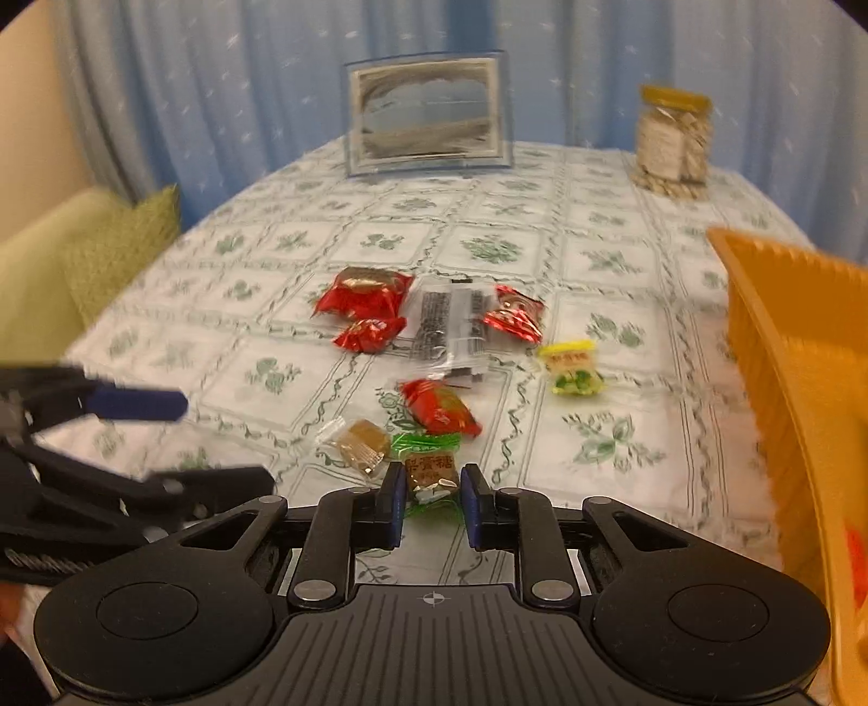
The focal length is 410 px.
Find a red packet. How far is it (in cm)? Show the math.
Location: (369, 334)
Opposite edges: (369, 319), (371, 353)
Apparent size = sqrt((371 - 369)**2 + (353 - 319)**2) = 34 px
Real size ~ 2.1 cm
Depth = focal length * real size / apparent size = 410 * 2.1 / 34 = 25.3 cm
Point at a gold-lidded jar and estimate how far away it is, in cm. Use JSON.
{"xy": [673, 128], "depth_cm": 34.8}
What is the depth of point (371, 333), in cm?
23.8
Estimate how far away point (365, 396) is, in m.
0.223
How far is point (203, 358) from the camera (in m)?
0.268
